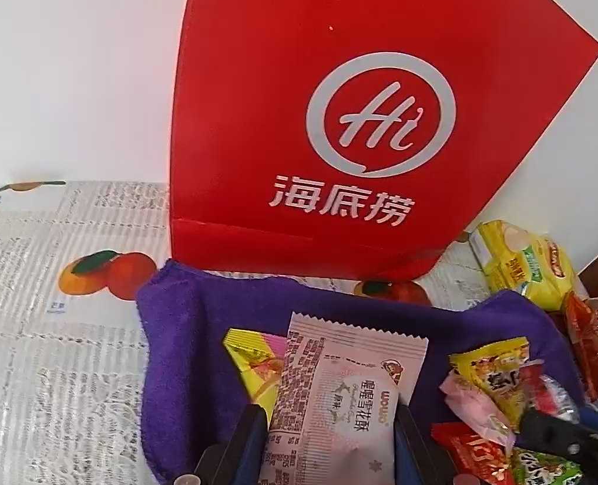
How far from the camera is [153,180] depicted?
1.110 feet

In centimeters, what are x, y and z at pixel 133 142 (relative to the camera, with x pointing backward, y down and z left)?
(-30.7, -10.0, 15.4)

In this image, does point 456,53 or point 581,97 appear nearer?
point 456,53

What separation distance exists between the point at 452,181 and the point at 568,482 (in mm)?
234

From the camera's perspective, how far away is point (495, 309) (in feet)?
0.991

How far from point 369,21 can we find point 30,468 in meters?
0.300

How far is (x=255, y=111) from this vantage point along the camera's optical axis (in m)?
0.182

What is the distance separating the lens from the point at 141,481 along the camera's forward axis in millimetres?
156

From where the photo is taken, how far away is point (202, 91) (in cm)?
17.1

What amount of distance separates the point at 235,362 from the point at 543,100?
245 mm

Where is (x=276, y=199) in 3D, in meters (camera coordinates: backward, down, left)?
(-0.230, -0.028, 0.014)

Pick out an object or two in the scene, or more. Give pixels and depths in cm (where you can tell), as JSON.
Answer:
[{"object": "red paper bag", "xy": [361, 109], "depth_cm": 18.4}, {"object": "purple towel", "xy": [191, 338], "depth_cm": 19.6}, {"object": "pale pink snack packet", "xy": [343, 403], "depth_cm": 10.3}, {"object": "cloth", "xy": [9, 338]}]

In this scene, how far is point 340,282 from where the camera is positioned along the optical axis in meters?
0.304

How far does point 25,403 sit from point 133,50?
26.9cm

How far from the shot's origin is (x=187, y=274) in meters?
0.242

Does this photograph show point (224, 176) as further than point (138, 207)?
No

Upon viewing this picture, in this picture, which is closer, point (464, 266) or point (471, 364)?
point (471, 364)

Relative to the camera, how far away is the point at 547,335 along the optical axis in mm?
278
